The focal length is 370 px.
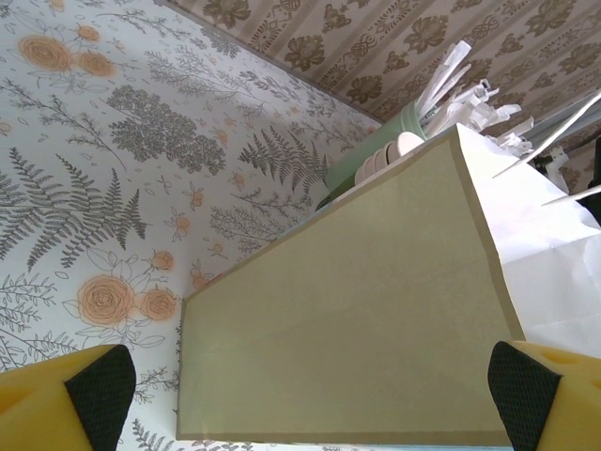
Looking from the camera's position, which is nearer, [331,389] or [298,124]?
[331,389]

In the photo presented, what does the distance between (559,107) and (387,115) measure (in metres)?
0.377

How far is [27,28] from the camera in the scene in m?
0.335

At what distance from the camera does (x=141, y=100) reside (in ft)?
1.251

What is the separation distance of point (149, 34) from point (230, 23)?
15.0cm

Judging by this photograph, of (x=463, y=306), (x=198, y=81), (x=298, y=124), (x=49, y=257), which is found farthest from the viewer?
(x=298, y=124)

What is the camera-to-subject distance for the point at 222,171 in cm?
41.1

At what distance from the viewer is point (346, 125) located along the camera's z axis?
0.623m

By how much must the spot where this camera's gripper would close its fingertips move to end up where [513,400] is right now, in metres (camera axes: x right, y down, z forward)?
(0.047, 0.006, -0.009)

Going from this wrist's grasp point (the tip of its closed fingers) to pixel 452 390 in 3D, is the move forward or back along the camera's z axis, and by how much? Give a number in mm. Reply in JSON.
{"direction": "forward", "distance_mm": 27}

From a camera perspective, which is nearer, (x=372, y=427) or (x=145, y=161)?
(x=372, y=427)

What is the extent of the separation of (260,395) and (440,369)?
11.7 centimetres

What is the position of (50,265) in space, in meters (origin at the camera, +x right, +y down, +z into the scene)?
(-0.190, 0.029, 0.271)

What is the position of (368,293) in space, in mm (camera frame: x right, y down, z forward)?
(28, 29, 159)

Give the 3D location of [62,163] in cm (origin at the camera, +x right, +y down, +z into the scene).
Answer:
(-20.4, -5.3, 30.6)

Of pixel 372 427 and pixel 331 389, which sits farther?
pixel 331 389

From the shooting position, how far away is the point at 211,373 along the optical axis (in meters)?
0.254

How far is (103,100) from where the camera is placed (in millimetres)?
354

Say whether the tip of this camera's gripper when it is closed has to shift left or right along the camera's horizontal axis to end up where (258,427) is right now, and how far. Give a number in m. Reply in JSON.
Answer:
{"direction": "left", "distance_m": 0.027}

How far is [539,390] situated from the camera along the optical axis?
0.247ft

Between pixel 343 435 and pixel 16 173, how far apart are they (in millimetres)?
301

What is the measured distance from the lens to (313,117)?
22.36 inches

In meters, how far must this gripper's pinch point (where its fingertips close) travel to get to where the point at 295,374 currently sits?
0.102

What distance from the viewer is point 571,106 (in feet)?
2.494

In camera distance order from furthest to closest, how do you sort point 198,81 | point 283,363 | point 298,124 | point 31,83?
point 298,124 → point 198,81 → point 31,83 → point 283,363

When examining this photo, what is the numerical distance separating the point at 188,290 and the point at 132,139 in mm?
159

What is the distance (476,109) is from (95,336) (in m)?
0.391
